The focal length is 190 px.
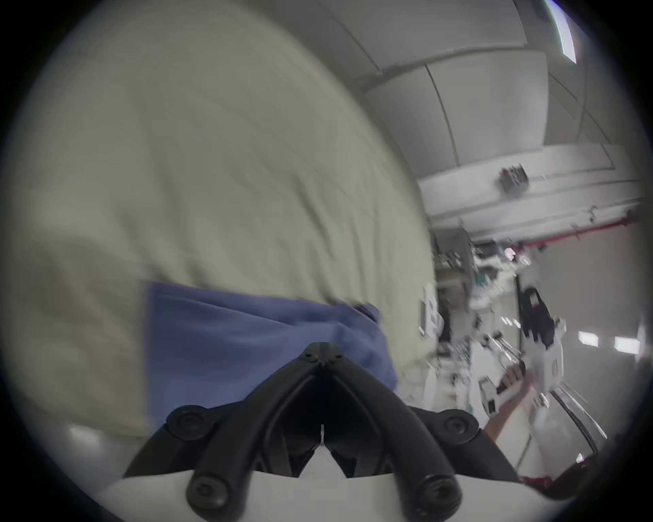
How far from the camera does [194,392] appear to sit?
0.368ft

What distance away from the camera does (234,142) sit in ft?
0.601

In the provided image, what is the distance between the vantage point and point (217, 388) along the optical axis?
0.128m

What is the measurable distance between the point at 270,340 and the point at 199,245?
0.114 meters

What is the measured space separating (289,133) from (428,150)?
1.713 m

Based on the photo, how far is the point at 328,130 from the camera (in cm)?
36.4

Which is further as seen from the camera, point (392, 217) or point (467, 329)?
point (467, 329)

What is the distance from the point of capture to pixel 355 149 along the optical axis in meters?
0.467

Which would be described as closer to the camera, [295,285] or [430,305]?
[295,285]

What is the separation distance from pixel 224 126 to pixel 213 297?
7.64 inches

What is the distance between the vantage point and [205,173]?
0.155 m

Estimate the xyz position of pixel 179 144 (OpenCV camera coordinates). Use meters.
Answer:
(-0.145, -0.115, 0.131)

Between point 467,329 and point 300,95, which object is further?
point 467,329

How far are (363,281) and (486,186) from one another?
8.631 ft

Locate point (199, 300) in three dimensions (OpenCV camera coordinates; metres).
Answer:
(-0.106, 0.032, 0.138)

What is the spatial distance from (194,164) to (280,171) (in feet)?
0.383

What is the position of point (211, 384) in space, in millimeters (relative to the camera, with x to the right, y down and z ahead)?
(-99, 106, 125)

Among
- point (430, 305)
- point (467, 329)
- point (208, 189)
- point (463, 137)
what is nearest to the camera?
point (208, 189)

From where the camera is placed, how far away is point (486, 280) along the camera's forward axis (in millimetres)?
2022

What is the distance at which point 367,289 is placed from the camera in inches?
14.60

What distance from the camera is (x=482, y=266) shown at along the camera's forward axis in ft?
6.707

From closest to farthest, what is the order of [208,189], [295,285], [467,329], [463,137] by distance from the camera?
[208,189] → [295,285] → [463,137] → [467,329]

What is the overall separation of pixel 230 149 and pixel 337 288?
0.790 feet
